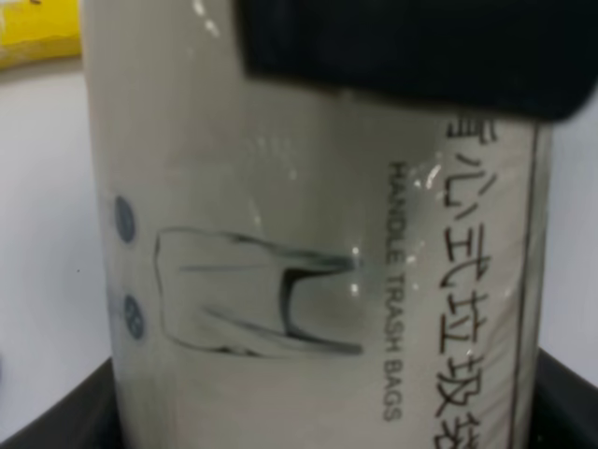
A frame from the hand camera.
**Depth reading at the yellow banana @ (37,32), in inches?**
Maybe 12.8 inches.

**Say how far the yellow banana @ (37,32) is from the point at (541,428). (in inches)**
Estimated: 13.3 inches.

**Quick one: the point at (573,296) nearer the lens than the point at (541,428)?**
no

**is the point at (103,293) closer than 20 inches to the camera**
yes

**Report the depth value at the point at (75,151). (in inches)**
About 13.7 inches.

**What distance separates the point at (99,284) from the camera, in inches?**
About 13.0 inches from the camera.

